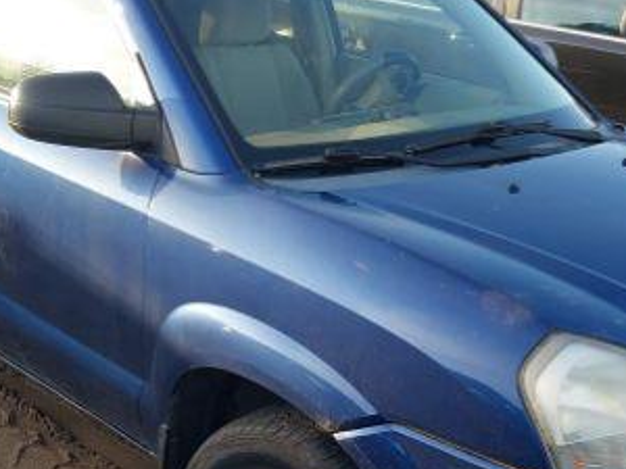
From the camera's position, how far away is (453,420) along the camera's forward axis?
2.25 metres

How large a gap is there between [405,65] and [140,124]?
97 centimetres

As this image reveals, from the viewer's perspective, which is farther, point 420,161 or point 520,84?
point 520,84

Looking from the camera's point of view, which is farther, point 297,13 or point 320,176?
point 297,13

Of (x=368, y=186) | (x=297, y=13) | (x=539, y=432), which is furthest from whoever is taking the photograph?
(x=297, y=13)

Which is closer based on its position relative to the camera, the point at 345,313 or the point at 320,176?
the point at 345,313

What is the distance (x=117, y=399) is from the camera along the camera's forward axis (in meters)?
3.12

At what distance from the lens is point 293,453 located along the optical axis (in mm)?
2511

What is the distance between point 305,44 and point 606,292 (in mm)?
1332

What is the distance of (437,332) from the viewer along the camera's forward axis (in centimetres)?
230

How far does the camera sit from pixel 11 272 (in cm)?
339

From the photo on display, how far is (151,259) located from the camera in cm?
286

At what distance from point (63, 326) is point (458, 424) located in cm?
141

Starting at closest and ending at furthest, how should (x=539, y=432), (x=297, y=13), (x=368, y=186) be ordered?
(x=539, y=432) < (x=368, y=186) < (x=297, y=13)

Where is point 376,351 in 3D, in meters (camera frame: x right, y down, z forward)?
(0.13, 0.24, 2.36)

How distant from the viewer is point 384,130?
3.17 m

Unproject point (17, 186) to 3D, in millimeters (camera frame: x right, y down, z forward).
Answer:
(-834, -135, 3285)

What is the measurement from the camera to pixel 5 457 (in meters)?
3.84

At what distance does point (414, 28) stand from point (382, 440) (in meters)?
1.77

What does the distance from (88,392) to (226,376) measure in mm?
596

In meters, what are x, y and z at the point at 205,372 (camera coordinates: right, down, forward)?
(-0.26, 0.34, 2.81)

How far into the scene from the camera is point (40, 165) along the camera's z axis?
3.21 meters

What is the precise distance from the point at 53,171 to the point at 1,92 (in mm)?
459
